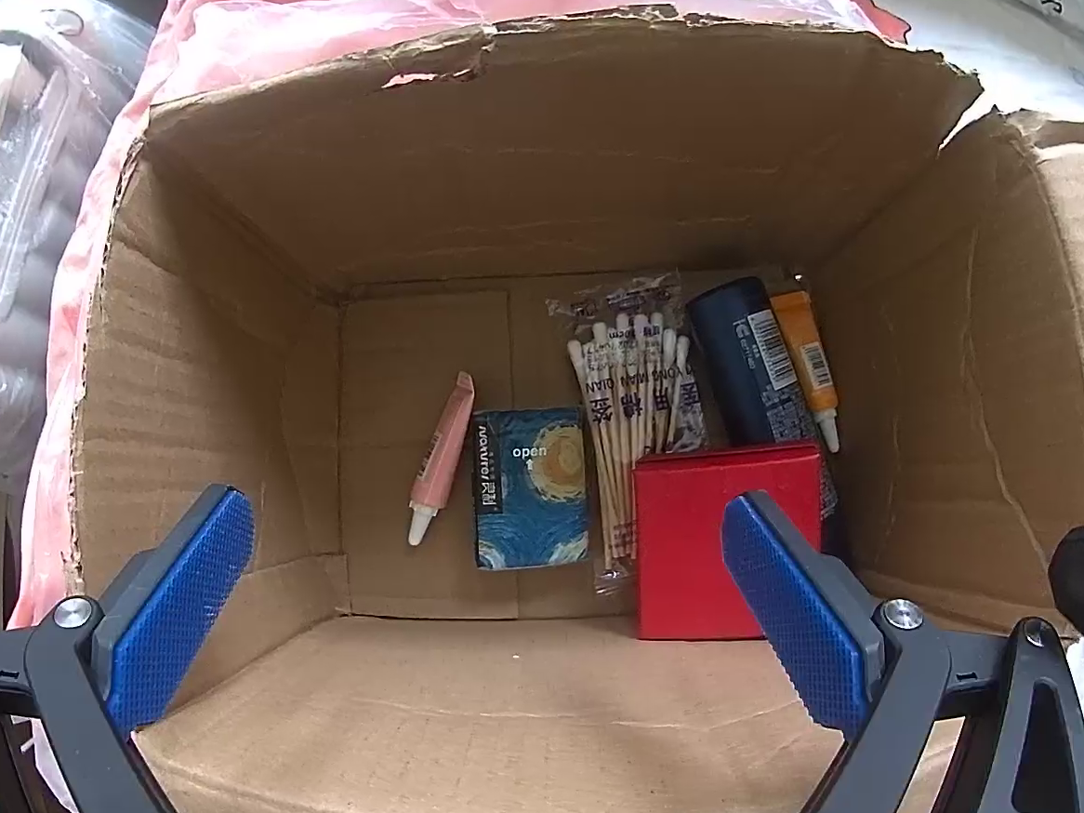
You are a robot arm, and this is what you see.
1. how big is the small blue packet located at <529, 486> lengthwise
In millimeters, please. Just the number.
62
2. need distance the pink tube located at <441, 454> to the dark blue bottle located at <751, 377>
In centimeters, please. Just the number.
12.8
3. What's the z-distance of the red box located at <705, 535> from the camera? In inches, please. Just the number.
7.0
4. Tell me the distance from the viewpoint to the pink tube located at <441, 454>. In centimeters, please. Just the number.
22.7
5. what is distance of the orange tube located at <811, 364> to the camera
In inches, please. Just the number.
8.9
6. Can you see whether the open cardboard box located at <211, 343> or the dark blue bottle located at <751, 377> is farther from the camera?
dark blue bottle
